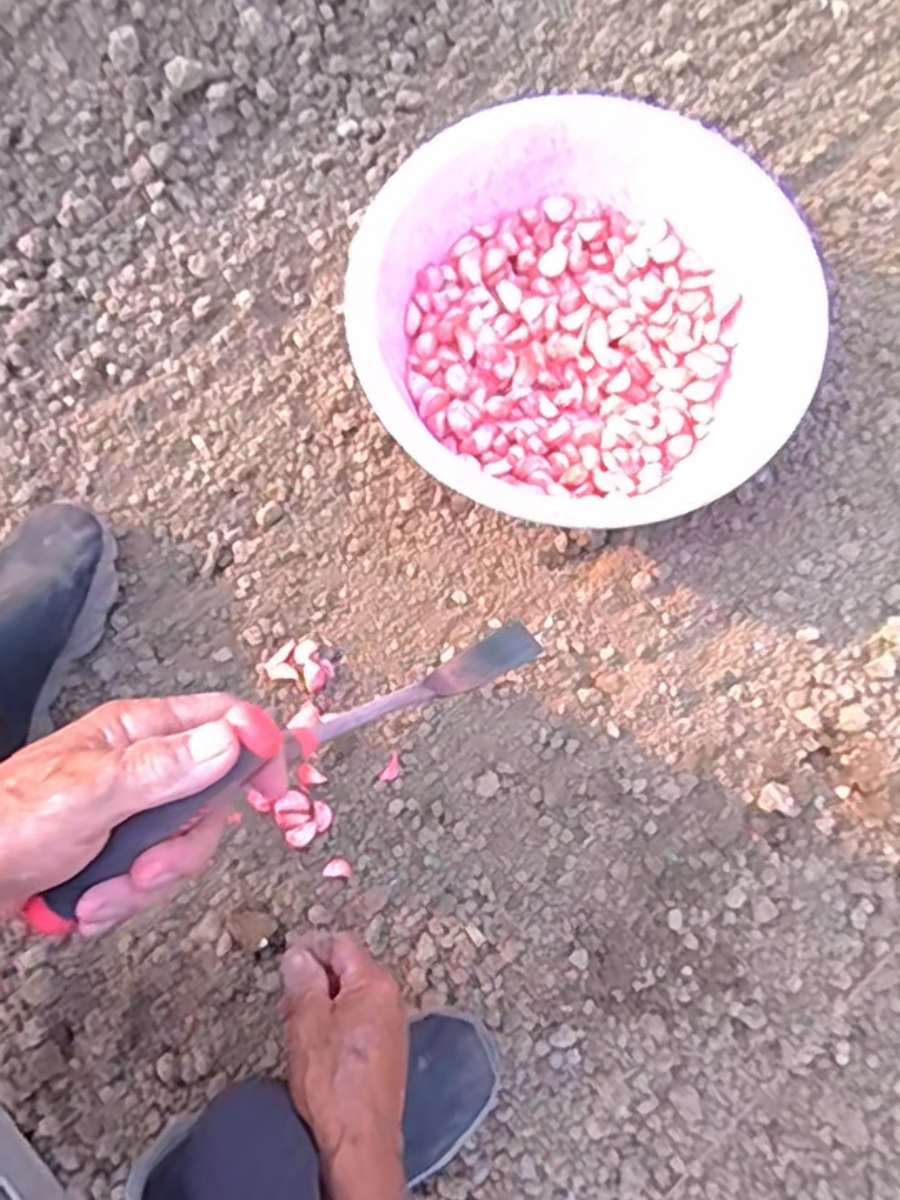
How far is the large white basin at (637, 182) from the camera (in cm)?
70.4
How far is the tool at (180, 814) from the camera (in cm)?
43.3
